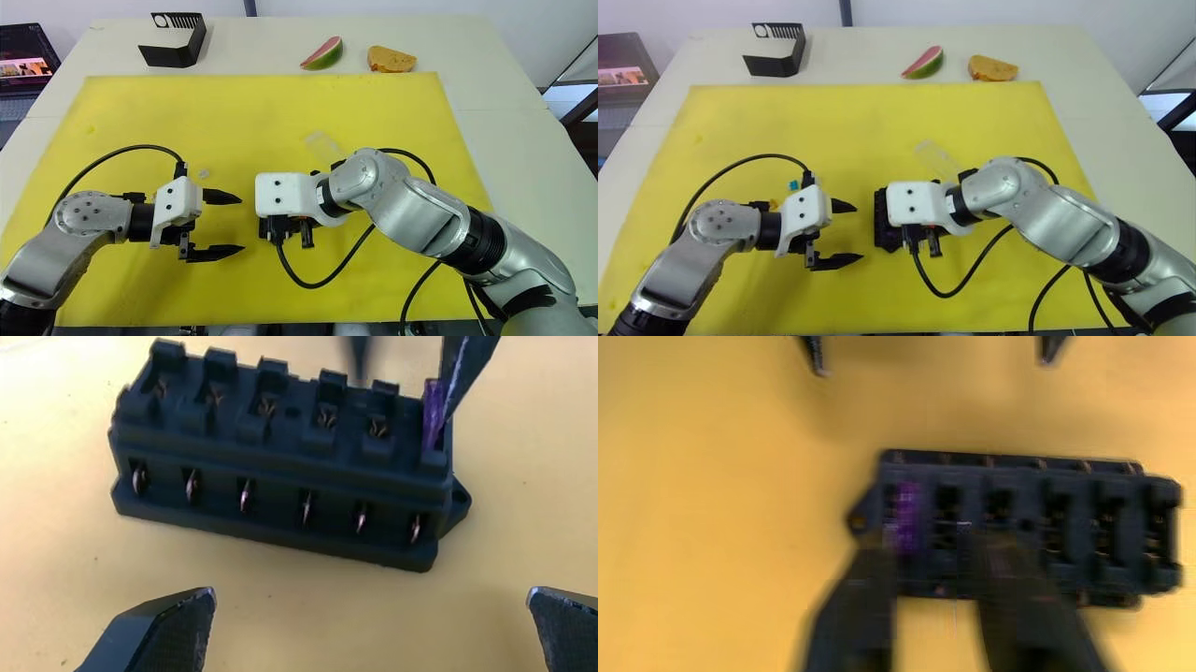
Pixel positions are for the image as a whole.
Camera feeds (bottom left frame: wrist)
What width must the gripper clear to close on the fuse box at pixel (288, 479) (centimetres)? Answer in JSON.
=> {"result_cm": 4.6}
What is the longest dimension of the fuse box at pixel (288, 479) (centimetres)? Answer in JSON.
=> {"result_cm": 9.7}
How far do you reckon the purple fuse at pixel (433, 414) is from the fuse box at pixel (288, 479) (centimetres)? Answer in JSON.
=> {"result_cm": 3.9}
